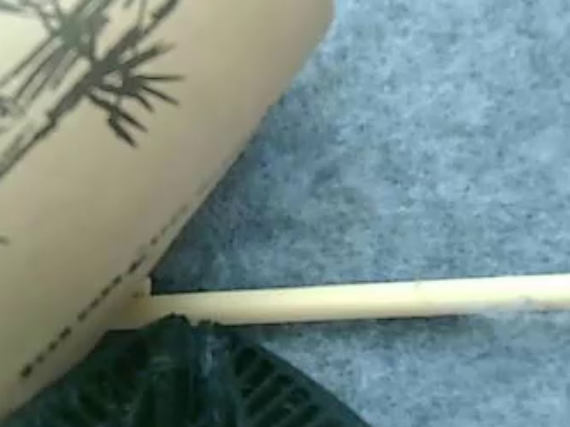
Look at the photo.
Give me the range from the camera to the single chopstick located at column 462, row 293.
128 mm

What's the range from the camera to pixel column 112, row 415?
101 mm

Find which of pixel column 297, row 286 and pixel column 198, row 159 lies farther from the camera.
pixel column 297, row 286

depth from camera for pixel column 398, row 102
136 mm

What depth does the camera see pixel column 31, row 66 at?
82 mm

Any idea how far pixel column 398, row 102 is from the single chopstick located at column 462, row 293?
34 mm

